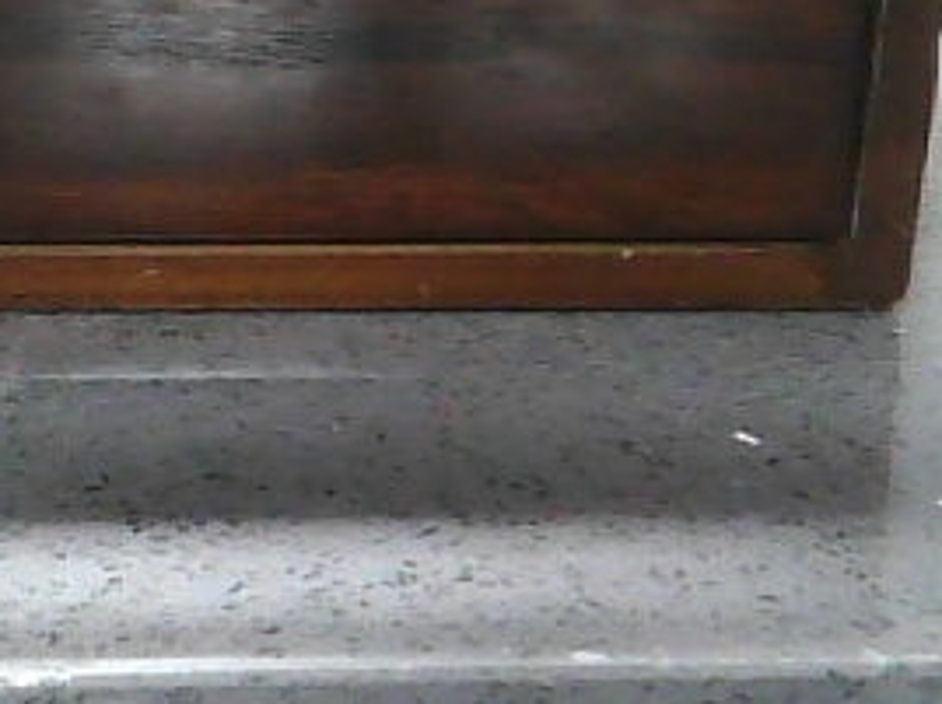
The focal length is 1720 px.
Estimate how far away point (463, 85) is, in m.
0.331
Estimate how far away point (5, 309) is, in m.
0.345
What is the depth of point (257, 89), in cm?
32.9
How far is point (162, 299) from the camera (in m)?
0.345
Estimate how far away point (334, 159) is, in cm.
33.7
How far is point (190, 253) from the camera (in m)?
0.343
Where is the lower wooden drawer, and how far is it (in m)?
(386, 26), 0.327 m
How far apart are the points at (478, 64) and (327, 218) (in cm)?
4.3
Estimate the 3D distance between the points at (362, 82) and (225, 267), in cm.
4.6
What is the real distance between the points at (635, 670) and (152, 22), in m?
0.158
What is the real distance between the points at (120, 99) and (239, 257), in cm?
3.9
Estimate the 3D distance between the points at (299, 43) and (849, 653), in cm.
15.4
